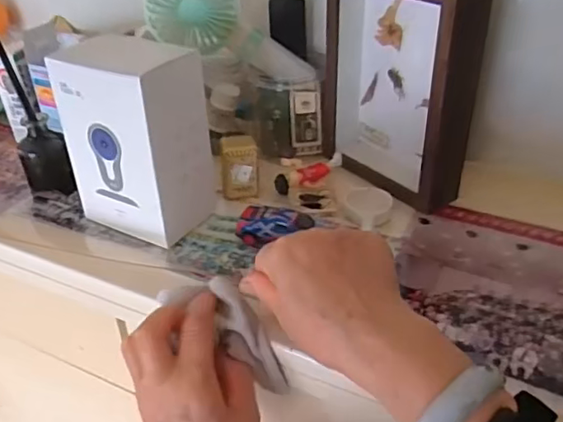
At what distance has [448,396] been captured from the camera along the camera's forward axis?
277 mm

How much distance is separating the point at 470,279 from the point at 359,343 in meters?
0.175

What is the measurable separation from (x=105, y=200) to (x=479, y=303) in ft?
1.035

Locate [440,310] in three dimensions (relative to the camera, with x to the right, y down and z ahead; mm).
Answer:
(115, 72, 410)

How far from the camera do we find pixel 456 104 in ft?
1.520

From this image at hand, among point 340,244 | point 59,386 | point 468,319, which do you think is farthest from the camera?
point 59,386

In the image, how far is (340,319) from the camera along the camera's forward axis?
0.302 m

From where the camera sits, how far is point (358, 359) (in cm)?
29.7

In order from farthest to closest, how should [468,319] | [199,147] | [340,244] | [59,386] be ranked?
[59,386] → [199,147] → [468,319] → [340,244]

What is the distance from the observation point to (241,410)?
366mm

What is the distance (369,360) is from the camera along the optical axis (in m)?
0.293

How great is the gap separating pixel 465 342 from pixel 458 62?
214mm

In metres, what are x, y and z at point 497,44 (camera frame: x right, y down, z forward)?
(0.197, -0.152, 0.524)

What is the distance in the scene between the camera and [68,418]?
3.233 feet

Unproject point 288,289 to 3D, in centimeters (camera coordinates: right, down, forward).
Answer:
(0.4, 4.6, 32.5)

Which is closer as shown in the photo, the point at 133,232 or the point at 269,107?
the point at 133,232

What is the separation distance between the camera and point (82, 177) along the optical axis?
486 millimetres

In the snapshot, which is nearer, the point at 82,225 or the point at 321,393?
the point at 321,393

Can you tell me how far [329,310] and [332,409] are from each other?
0.135m

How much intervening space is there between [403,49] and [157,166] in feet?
0.804

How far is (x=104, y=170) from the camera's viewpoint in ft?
1.521

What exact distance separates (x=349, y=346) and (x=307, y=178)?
26.7 cm

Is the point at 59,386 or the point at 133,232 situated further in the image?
the point at 59,386
